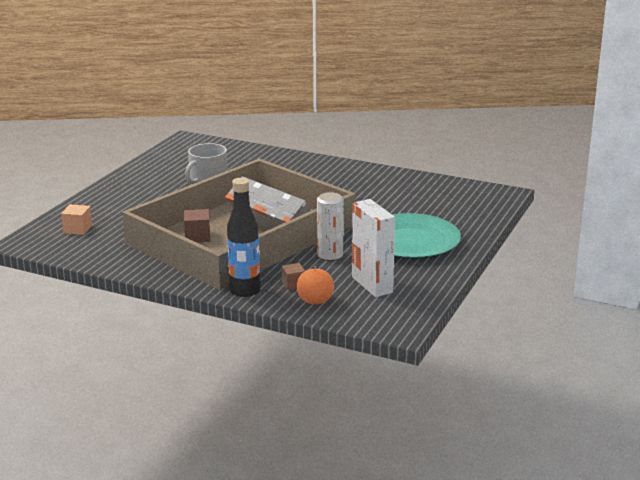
From where the picture was taken, the block @ (291, 275) is about seven feet away.
The scene depth at the bottle @ (243, 243) is seven feet.
The camera is separated from the plate @ (423, 235) by eight feet.
In camera coordinates, the box @ (373, 247) has a depth of seven feet.
Comparing pixel (382, 256) and pixel (472, 109), the more distant object is pixel (472, 109).
The camera is separated from pixel (331, 180) by nine feet.
By my estimate, pixel (256, 235) is seven feet from the camera.
